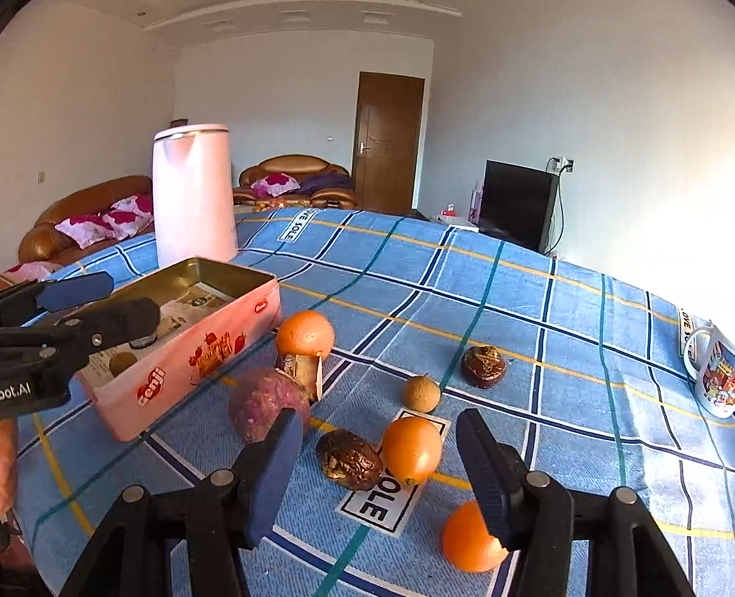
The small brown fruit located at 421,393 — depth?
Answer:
Approximately 20.5 cm.
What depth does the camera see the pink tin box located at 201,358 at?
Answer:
Approximately 22.0 cm.
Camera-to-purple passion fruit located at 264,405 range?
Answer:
Approximately 15.7 cm.
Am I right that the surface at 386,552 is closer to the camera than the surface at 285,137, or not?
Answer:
Yep.
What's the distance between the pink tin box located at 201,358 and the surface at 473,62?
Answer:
Approximately 339.4 cm.
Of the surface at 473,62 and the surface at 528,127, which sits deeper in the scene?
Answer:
The surface at 473,62.
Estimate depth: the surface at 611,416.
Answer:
Approximately 20.1 cm.
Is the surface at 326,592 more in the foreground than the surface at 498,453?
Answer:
Nope.
